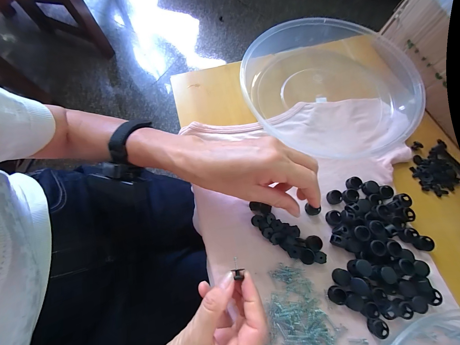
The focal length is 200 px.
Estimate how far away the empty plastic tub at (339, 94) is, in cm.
29.4
